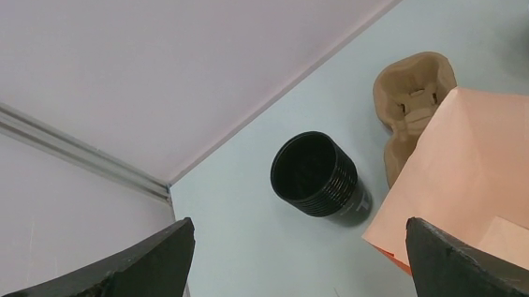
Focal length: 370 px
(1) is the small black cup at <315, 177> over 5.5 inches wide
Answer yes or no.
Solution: no
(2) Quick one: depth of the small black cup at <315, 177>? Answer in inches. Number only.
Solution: 19.1
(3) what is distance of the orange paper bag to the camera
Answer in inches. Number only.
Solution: 11.9
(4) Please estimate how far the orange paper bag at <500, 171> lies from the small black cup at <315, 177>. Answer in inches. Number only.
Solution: 9.3
